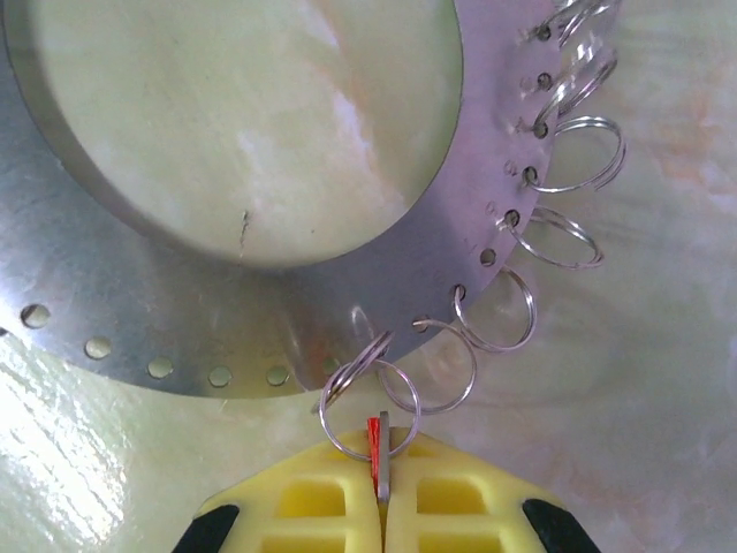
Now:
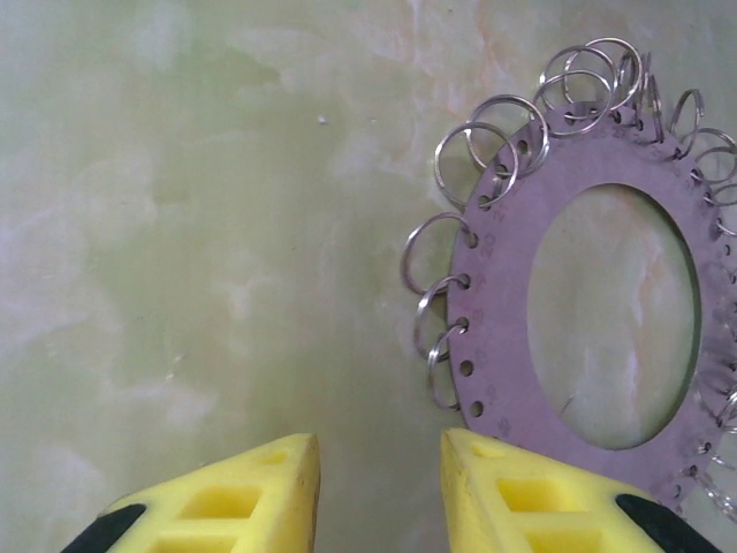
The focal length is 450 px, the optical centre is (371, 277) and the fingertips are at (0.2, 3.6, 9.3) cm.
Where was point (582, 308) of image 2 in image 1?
[195, 74]
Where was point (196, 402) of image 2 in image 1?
out of view
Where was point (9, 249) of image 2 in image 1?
out of view
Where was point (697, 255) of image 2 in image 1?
out of view
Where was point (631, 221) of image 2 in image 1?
out of view
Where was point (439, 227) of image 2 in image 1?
out of view
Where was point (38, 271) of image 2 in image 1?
out of view
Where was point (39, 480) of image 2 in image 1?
out of view
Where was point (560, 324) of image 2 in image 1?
[164, 119]
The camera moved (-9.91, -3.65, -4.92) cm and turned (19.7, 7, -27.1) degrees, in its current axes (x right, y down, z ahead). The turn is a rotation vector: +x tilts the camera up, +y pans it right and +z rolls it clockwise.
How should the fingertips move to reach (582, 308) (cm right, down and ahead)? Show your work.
Same point in image 1: (195, 74)
Lens distortion: small
Corrected for the turn = (195, 74) rotated by (-19.7, -7, 27.1) degrees = (226, 168)
Shift in x = 226 − 582 = -356 px
Pixels from centre = 226 − 371 = -145 px
Depth = (focal length × move right − pixels from centre × move ahead) / shift = (450 × (-9.91) − (-145) × (-4.92)) / (-356) = (-4459.5 − 713.4) / (-356) = -5172.9 / (-356) = 14.5 cm
Right of the camera = (x − centre x) × depth / focal length = (582 − 371) × 14.5 / 450 = 6.8 cm
Down from the camera = (y − centre y) × depth / focal length = (308 − 277) × 14.5 / 450 = 1.0 cm
From the fingertips = (right, down, depth) − fingertips = (6.8, 1.0, 14.5) − (0.2, 3.6, 9.3) = (6.6, -2.6, 5.2) cm
Would closing now pinch that exact spot? no
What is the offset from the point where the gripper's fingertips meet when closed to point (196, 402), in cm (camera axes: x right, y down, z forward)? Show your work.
Same point in image 1: out of view, so can't triangulate
Estimated depth ≈ 9.7 cm
Right of the camera = (x − centre x) × depth / focal length = (196 − 371) × 9.7 / 450 = -3.8 cm
Down from the camera = (y − centre y) × depth / focal length = (402 − 277) × 9.7 / 450 = 2.7 cm
From the fingertips = (right, down, depth) − fingertips = (-3.8, 2.7, 9.7) − (0.2, 3.6, 9.3) = (-4.0, -0.9, 0.4) cm
Would closing now pinch that exact spot? maybe
